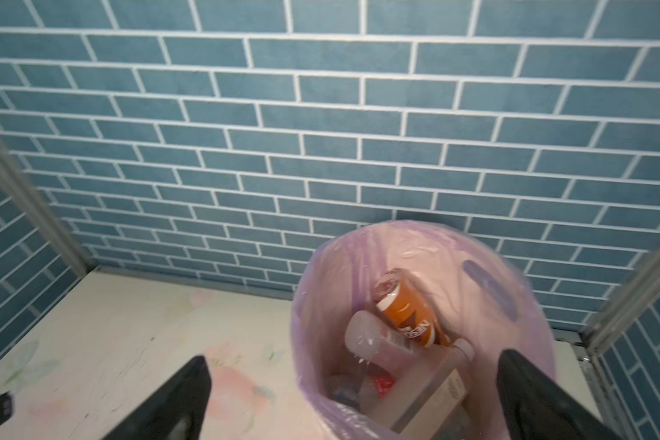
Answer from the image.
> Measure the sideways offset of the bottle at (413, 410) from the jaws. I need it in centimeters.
right 8
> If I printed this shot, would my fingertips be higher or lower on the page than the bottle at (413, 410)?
higher
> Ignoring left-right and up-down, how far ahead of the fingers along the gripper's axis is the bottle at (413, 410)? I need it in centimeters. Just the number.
14
